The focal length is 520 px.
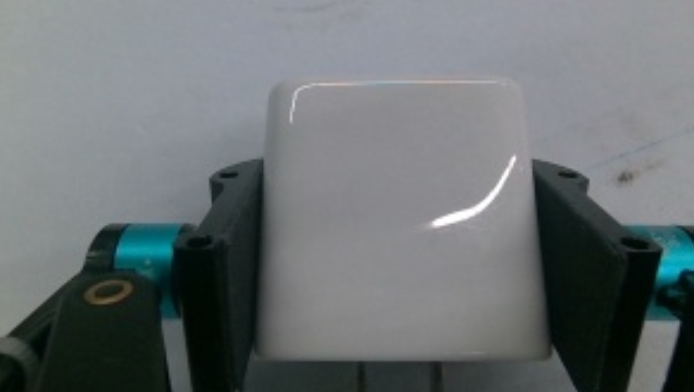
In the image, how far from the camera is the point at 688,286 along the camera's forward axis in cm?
6.7

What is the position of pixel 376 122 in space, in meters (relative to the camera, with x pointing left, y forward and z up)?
(-0.005, 0.081, 0.011)

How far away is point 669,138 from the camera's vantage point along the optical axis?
0.116m

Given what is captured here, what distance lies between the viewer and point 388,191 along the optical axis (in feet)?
0.254

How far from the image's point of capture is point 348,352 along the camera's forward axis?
71mm

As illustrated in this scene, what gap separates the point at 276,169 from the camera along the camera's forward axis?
3.14 inches

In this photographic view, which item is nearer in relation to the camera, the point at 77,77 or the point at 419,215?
the point at 419,215

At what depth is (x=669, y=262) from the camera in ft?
0.231

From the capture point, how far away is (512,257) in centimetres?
7.5

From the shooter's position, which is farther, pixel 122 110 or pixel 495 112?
pixel 122 110

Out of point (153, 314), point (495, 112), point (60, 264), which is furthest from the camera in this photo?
point (60, 264)

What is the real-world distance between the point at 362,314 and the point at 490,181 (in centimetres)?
2.8

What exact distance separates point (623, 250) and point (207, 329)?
53 mm

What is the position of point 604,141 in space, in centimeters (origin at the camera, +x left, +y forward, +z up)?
(-5.9, 11.7, 1.2)

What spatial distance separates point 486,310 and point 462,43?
76mm

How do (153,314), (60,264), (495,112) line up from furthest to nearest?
(60,264)
(495,112)
(153,314)

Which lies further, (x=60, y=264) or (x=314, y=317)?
(x=60, y=264)

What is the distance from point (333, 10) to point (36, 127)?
7.7 centimetres

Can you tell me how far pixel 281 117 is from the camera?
0.083m

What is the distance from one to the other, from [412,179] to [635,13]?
9.0 centimetres

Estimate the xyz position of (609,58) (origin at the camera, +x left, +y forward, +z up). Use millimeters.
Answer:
(-63, 123, 33)

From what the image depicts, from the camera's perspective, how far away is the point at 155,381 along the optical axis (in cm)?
5.2
